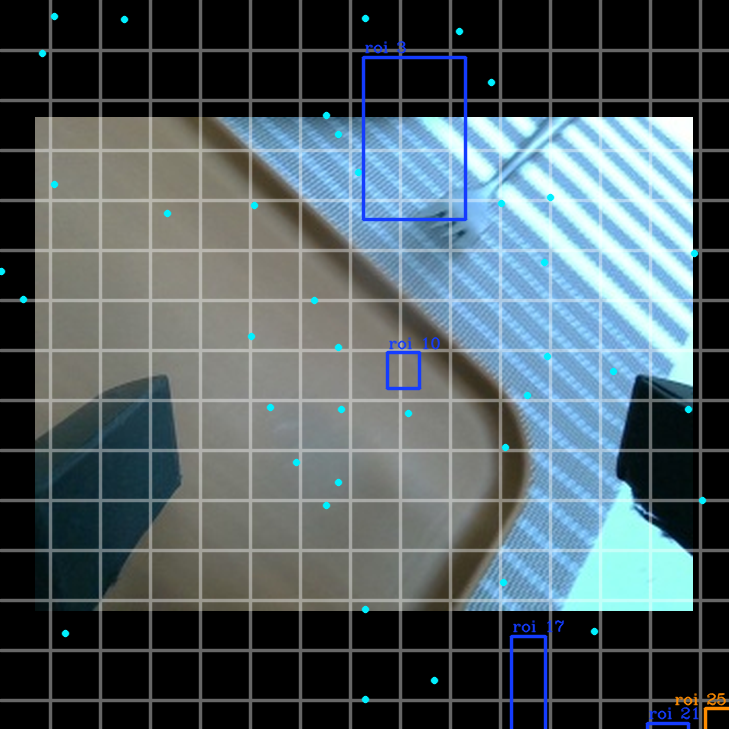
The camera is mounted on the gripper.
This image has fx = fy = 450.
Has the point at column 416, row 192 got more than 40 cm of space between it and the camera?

nope

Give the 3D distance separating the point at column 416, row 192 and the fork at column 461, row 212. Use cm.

Roughly 2.1 cm.

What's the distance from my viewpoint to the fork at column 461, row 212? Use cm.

Roughly 19.2 cm from the viewpoint.

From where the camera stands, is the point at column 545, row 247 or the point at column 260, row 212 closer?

That's the point at column 260, row 212.

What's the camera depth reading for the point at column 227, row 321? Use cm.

Its depth is about 14.7 cm.

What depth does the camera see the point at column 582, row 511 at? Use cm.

Roughly 17.3 cm.

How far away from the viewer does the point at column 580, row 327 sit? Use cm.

Close to 20.0 cm.

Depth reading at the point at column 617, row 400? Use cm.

Roughly 19.5 cm from the viewpoint.

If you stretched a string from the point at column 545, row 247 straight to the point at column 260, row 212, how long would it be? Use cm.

About 13.1 cm apart.

